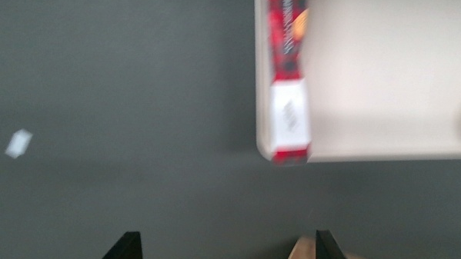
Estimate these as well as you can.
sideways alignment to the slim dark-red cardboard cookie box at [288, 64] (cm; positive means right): 5.6
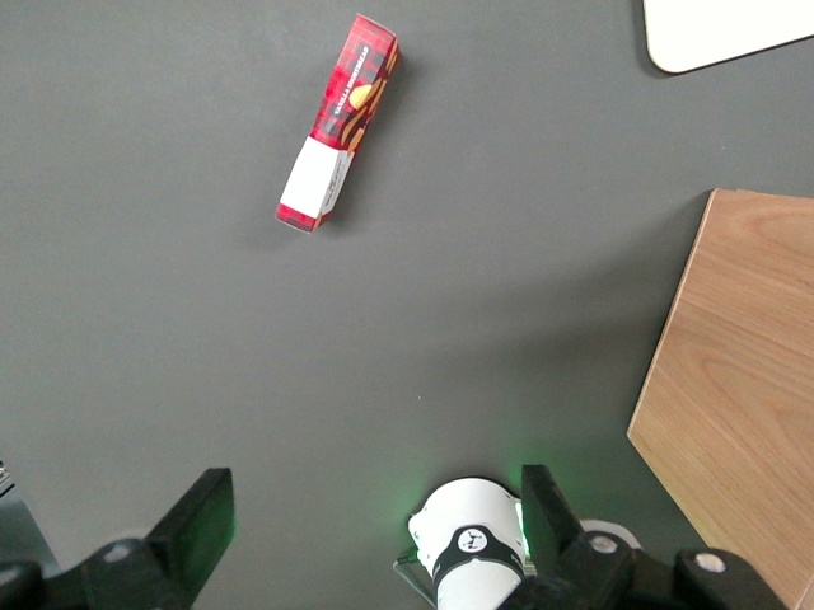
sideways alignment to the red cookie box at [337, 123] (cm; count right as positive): -5.7
